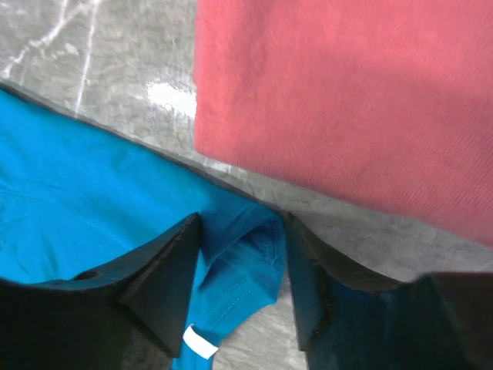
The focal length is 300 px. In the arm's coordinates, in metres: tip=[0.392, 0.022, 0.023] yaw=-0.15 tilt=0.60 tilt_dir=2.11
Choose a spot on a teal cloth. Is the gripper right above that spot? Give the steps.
Teal cloth: pixel (86, 194)
Spot straight below the gripper: (241, 221)
Error right in the picture ≈ -0.114 m
Error up in the picture ≈ -0.010 m, after correcting for the viewing angle (in raw pixels, the point is above the landing spot)
Picture right, in the arm's axes = (cos(yaw), sin(yaw)) = (cos(-0.15), sin(-0.15)) = (0.989, -0.149)
Picture up, in the arm's axes = (-sin(yaw), cos(yaw)) = (0.149, 0.989)
Move = error right * picture right + error up * picture up = -0.114 * (0.989, -0.149) + (-0.010) * (0.149, 0.989) = (-0.114, 0.007) m
Target = tip + move = (0.392, 0.022) + (-0.114, 0.007) = (0.278, 0.029) m
Length of the move = sqrt((-0.114)^2 + 0.007^2) = 0.114 m
Lined up (within 0.02 m)? 0.114 >= 0.02, so no
